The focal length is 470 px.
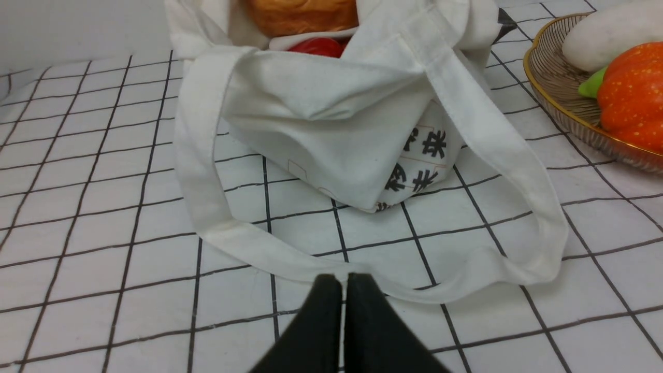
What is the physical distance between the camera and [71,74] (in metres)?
0.523

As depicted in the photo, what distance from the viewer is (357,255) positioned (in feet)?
0.967

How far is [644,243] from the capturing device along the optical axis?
0.281 metres

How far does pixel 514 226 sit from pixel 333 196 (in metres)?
0.117

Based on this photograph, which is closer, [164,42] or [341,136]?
[341,136]

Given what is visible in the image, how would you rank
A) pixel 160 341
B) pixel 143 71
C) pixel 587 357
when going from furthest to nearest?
pixel 143 71 → pixel 160 341 → pixel 587 357

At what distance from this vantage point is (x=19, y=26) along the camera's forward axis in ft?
1.737

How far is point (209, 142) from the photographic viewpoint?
9.18 inches

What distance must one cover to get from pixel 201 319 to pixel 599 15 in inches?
15.37

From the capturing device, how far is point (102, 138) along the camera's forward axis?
423 mm

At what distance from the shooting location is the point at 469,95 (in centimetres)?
24.5

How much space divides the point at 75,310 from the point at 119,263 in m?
0.038

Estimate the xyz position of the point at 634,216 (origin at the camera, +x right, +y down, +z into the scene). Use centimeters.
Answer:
(19.0, 1.5, 29.7)

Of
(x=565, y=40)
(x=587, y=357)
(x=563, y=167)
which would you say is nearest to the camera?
(x=587, y=357)

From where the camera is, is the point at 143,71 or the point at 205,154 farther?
the point at 143,71

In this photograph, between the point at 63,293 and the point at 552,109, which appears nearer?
the point at 63,293

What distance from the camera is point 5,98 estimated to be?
501mm

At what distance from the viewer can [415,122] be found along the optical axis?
0.276 meters

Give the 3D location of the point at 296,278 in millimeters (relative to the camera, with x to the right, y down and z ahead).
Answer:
(-23, 53, 286)

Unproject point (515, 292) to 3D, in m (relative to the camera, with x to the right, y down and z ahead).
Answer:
(0.102, 0.057, 0.265)

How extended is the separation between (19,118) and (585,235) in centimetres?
50.7

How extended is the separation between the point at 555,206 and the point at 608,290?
56 millimetres

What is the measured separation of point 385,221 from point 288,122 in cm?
10.2
